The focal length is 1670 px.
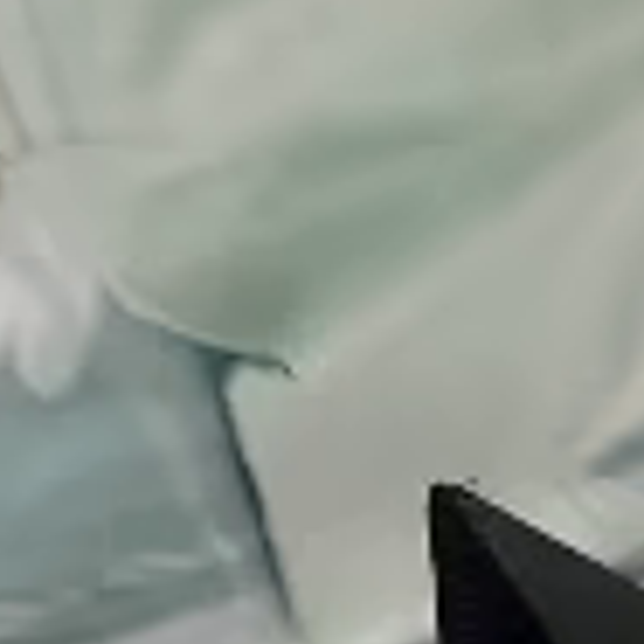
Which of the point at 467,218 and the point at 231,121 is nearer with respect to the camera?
the point at 231,121

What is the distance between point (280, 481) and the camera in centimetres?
30.9

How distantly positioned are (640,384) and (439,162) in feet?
0.420

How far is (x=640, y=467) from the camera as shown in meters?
0.418

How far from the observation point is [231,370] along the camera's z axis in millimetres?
276

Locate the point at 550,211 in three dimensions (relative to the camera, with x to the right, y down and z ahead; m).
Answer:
(0.042, -0.020, 0.310)

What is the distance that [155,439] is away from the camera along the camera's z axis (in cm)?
27.5

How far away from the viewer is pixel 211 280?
0.842ft

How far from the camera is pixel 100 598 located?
295 millimetres

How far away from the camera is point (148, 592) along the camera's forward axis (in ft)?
0.998

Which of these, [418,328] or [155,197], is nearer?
[155,197]

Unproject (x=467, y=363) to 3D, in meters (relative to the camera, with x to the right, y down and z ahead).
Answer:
(0.028, 0.008, 0.327)

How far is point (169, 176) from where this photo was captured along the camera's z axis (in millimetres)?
234

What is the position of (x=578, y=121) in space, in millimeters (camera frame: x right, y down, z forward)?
(45, -35, 295)

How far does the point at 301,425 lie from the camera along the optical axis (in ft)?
0.989

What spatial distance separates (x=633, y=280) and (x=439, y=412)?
0.052m

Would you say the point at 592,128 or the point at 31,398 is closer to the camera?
the point at 31,398

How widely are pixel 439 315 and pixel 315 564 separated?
0.064 metres

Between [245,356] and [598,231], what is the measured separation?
86mm

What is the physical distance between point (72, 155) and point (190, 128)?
0.065 ft
